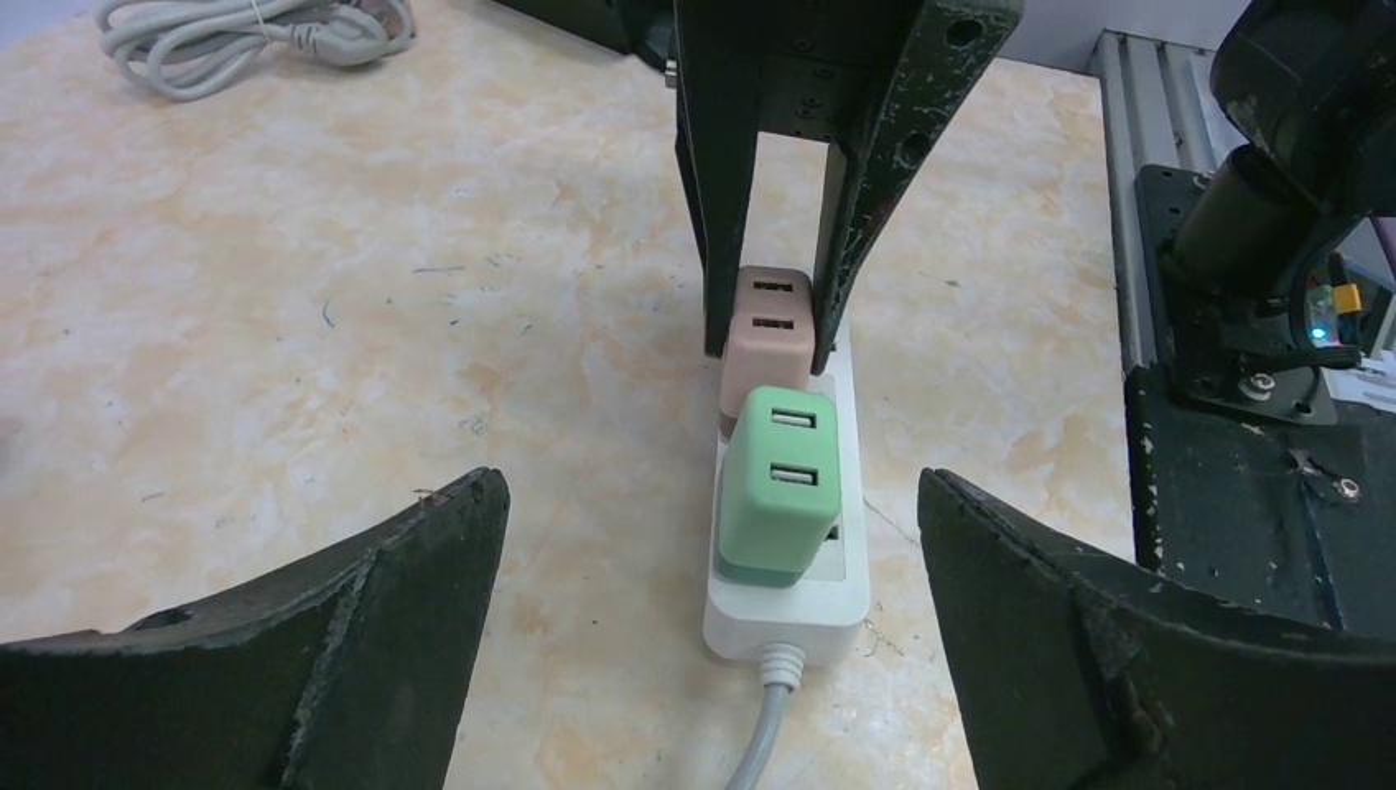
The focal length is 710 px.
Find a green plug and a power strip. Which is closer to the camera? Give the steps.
Green plug: pixel (777, 486), depth ≈ 17.8 cm
Power strip: pixel (807, 616), depth ≈ 21.1 cm
Comparison: 17.8 < 21.1
Closer to the camera: green plug
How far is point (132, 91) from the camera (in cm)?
43.7
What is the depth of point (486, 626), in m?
0.242
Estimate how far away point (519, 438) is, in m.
0.292
